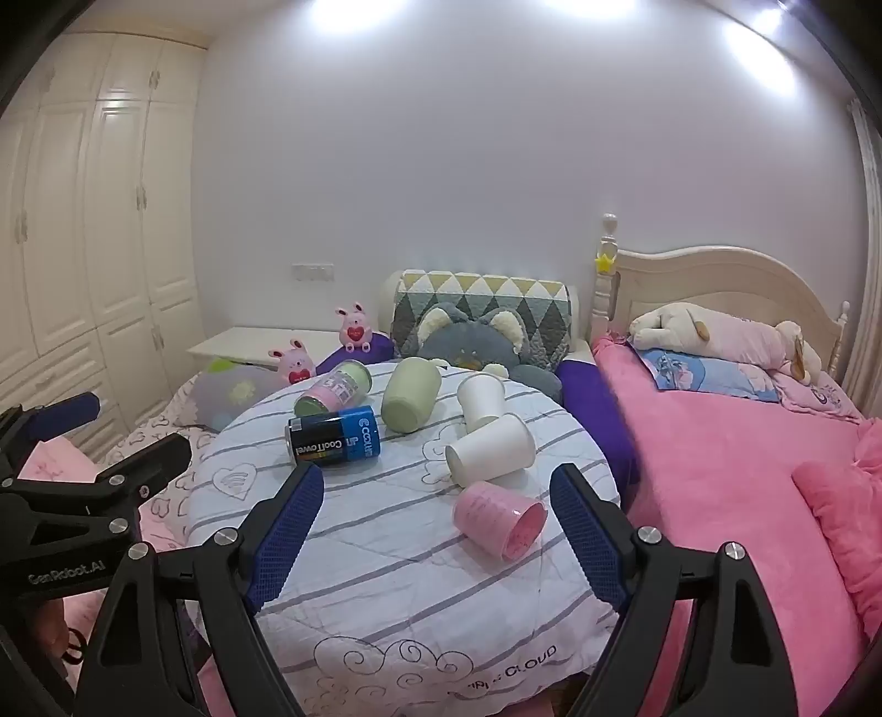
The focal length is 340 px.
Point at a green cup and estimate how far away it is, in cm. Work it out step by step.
Location: (414, 384)
Edge pixels: (387, 386), (434, 404)
Size in pixels = sqrt((434 - 387)^2 + (404 - 386)^2) = 50 px
True size: about 7.0 cm
Depth = focal length * true size / size in pixels = 340 * 7.0 / 50 = 47.6 cm
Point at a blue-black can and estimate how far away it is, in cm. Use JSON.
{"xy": [326, 439], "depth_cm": 37.0}
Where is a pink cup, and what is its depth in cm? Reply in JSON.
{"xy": [500, 519], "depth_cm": 26.2}
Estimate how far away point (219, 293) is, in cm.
167.0
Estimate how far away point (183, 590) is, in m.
0.056
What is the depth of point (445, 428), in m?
0.476
